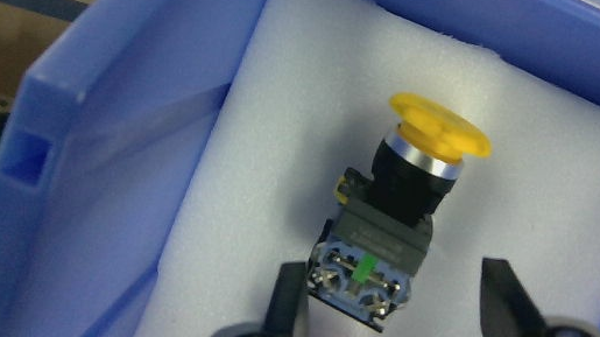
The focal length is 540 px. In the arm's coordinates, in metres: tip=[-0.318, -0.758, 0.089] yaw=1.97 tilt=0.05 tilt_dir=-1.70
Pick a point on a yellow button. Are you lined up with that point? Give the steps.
Yellow button: at (403, 216)
Going straight down, the gripper lands at: (392, 255)
Gap right in the picture ≈ 0.004 m
Gap up in the picture ≈ 0.012 m
Picture right, in the arm's axes = (cos(yaw), sin(yaw)) = (cos(1.97), sin(1.97)) = (-0.389, 0.921)
Picture up, in the arm's axes = (-sin(yaw), cos(yaw)) = (-0.921, -0.389)
Move = gap right * picture right + gap up * picture up = 0.004 * (-0.389, 0.921) + 0.012 * (-0.921, -0.389) = (-0.013, -0.001) m
New position = tip + move = (-0.318, -0.758) + (-0.013, -0.001) = (-0.331, -0.759) m
Distance to move = sqrt((-0.013)^2 + (-0.001)^2) = 0.013 m
Lined up (within 0.02 m)? 0.013 < 0.02, so yes
